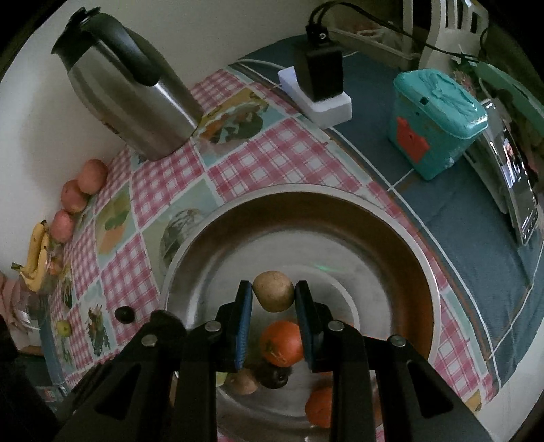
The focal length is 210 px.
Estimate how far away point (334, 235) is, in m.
0.168
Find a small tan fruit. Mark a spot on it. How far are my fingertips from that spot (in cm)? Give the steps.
Where the fingertips would meet: at (272, 291), depth: about 12.9 cm
Small tan fruit: at (274, 295), depth: about 11.5 cm
Forward = object depth - fingertip depth = 11.5 - 12.9 = -1.4 cm
Right of the fingertips: about 0.1 cm
Down from the fingertips: about -0.2 cm
Straight-line distance = sqrt(forward^2 + right^2 + down^2) = sqrt((-1.4)^2 + 0.1^2 + (-0.2)^2) = 1.4 cm
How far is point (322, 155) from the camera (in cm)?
19.8
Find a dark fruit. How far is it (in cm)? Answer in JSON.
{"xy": [274, 376], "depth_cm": 13.4}
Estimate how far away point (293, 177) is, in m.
0.199
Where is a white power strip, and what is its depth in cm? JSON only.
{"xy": [331, 113], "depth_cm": 18.9}
